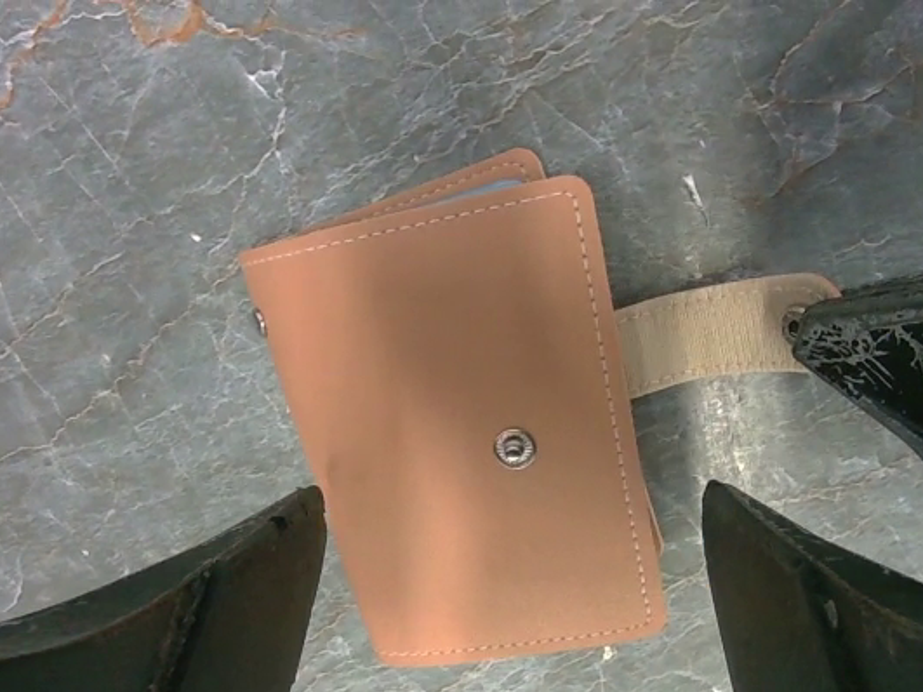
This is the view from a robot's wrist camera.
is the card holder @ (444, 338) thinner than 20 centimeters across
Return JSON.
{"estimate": true}
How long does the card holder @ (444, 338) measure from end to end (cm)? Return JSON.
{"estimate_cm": 11.2}
